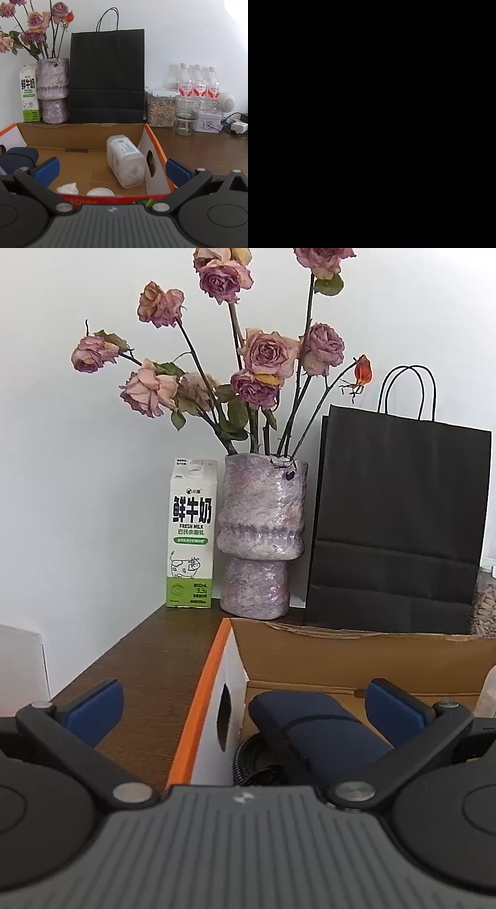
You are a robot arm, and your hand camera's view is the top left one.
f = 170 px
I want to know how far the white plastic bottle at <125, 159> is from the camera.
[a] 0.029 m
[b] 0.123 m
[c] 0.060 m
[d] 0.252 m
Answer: d
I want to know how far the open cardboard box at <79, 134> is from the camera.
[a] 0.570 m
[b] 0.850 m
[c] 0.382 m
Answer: c
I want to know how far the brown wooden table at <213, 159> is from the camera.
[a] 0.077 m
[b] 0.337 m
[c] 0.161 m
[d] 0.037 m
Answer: b
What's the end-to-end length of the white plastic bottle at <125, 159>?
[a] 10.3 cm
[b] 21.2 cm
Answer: a
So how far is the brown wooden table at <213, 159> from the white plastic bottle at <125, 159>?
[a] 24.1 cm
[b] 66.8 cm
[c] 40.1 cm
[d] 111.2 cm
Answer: a
